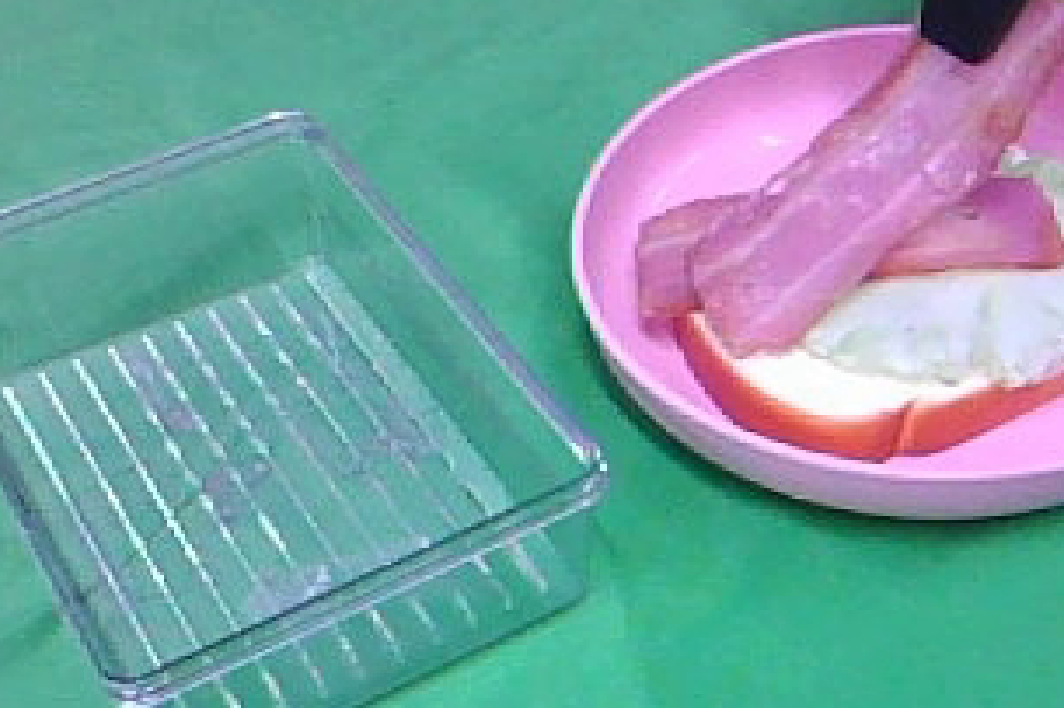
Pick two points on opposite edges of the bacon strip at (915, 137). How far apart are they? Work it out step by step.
Physical size ~ 13.0 cm
Edge pixels: (711, 327), (1059, 5)
Apparent size = sqrt((1059 - 711)**2 + (327 - 5)**2) = 474 px
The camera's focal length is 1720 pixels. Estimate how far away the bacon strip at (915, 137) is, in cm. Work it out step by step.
Distance = focal length * physical size / apparent size = 1720 * 13.0 / 474 = 47.2 cm
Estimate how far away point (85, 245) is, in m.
0.52
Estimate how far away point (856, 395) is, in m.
0.48
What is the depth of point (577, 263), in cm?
51.0
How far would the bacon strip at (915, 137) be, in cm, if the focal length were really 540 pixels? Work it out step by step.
Distance = focal length * physical size / apparent size = 540 * 13.0 / 474 = 14.8 cm
